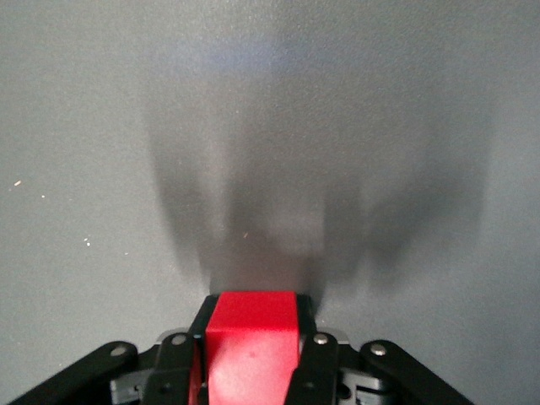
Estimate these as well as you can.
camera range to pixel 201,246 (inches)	5.8
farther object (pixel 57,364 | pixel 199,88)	pixel 57,364
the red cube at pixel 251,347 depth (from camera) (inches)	4.6
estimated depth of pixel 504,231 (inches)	5.4
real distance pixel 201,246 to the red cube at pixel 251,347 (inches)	2.0
